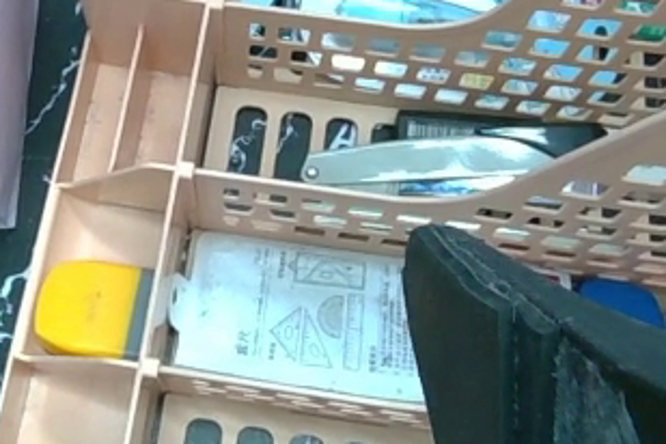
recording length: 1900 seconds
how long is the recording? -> 1900 seconds
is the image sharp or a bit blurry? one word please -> blurry
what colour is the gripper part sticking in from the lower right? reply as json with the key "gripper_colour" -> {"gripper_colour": "black"}
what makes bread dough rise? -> yeast, usually
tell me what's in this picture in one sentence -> a beige plastic organizer with compartments holds a yellow item, a white pack printed with rulers and triangles, and a long silvery tool, with part of a gripper in front.
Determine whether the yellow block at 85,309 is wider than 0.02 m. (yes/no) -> Yes.
